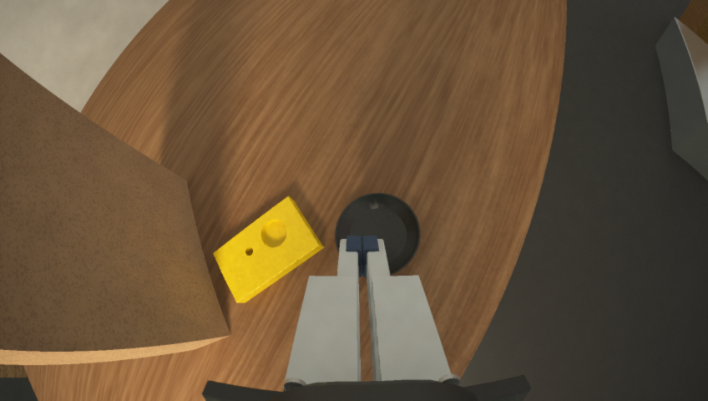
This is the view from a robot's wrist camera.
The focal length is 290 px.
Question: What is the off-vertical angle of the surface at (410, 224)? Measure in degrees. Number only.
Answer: 50

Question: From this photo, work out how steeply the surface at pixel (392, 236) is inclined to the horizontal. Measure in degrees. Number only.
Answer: 0

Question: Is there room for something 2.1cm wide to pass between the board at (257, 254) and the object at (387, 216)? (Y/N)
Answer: N

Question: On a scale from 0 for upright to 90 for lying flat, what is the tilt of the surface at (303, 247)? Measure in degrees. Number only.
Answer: 90

